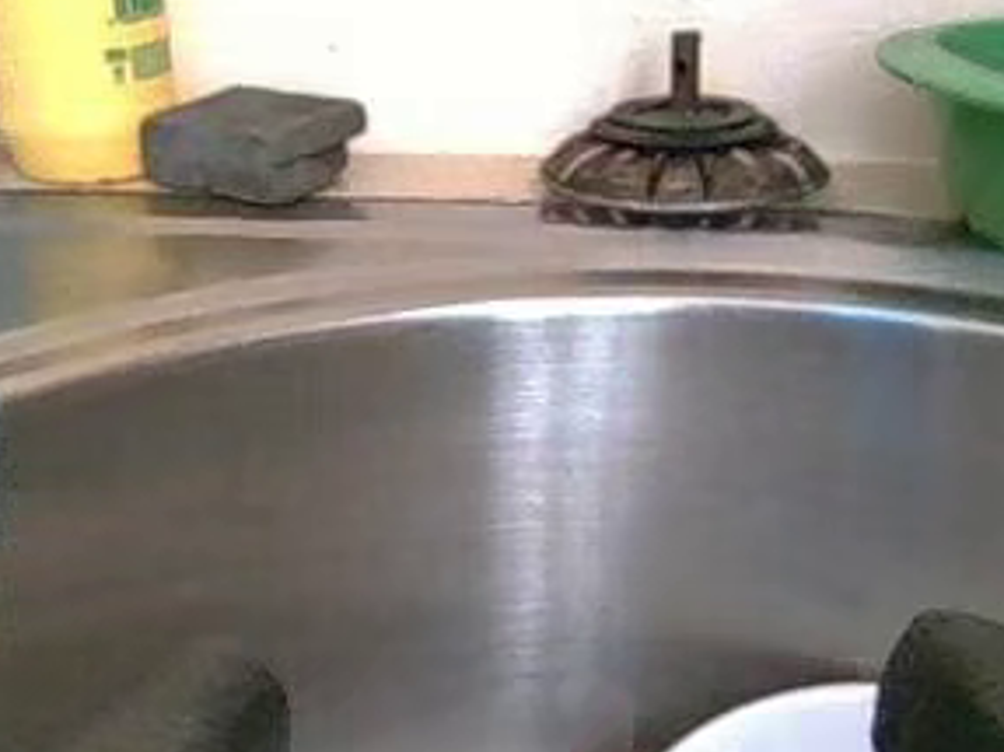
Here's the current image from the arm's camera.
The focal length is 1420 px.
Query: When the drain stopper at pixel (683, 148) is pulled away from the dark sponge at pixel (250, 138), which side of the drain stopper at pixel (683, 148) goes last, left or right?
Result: Left.
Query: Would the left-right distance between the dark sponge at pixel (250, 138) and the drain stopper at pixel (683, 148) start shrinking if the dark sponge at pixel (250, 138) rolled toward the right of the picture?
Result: Yes.
